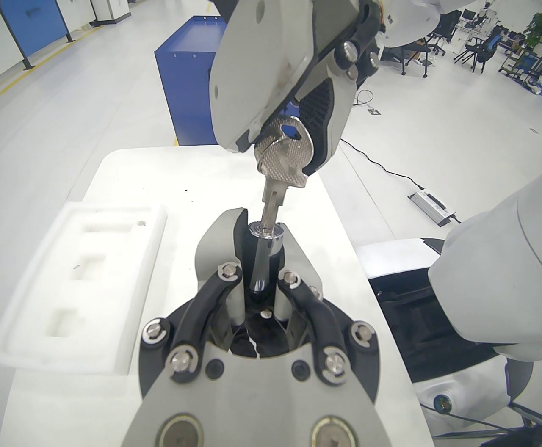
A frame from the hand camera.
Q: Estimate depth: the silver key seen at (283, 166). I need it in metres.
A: 0.09m
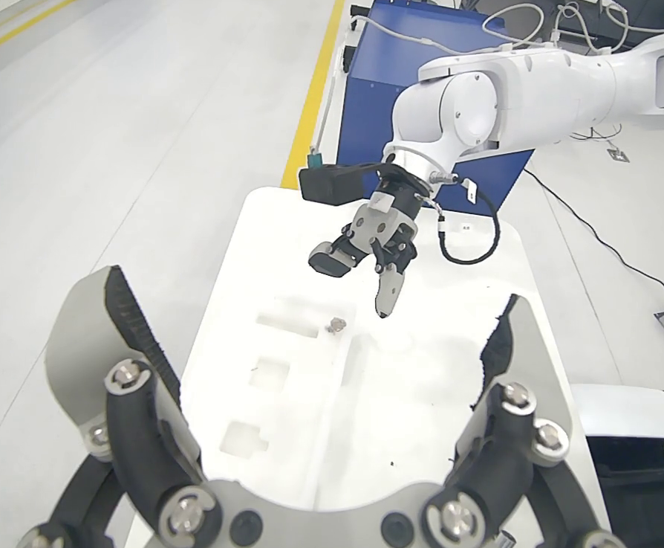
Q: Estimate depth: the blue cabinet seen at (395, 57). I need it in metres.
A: 0.78m
